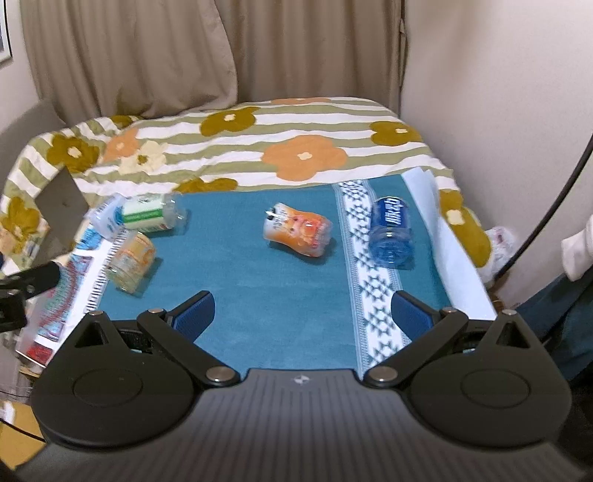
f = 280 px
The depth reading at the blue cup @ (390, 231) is 35 centimeters.
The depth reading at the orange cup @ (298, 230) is 37 centimeters.
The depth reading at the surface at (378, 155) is 89 centimeters.
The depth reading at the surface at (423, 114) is 114 centimeters.
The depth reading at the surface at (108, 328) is 7 centimeters.
